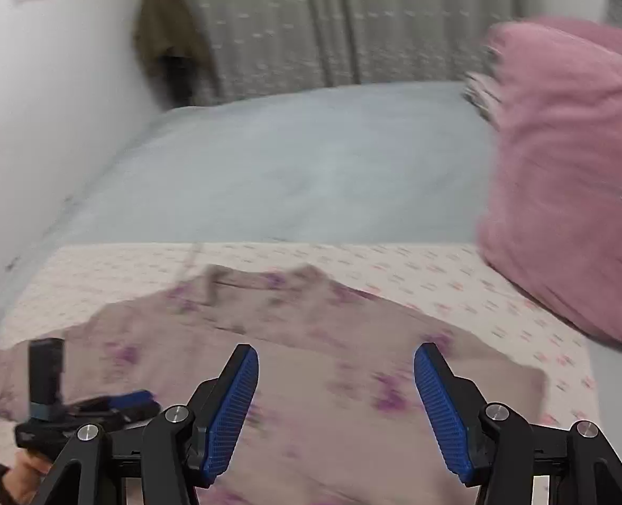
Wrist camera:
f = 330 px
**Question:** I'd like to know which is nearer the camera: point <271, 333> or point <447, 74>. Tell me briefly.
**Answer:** Point <271, 333>, I think.

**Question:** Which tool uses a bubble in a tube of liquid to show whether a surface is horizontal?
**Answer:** A spirit level does this.

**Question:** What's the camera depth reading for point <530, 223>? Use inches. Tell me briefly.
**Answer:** Point <530, 223> sits about 13.1 inches away.

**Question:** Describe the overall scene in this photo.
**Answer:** A long-sleeved garment is laid out on a bed, on top of a light patterned cloth, with a pale blue cover beyond it and something pink and soft on the right. Black gripper fingers with blue pads reach in from the bottom, and another gripper and part of a hand show at the lower left. A grey patterned curtain hangs at the back, beside a white wall.

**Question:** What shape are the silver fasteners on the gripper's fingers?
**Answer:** They are round.

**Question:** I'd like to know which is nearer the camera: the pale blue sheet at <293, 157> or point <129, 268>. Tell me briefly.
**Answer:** Point <129, 268> is in front.

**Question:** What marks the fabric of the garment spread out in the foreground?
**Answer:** It has scattered, blurry purple blotches that look like a floral print.

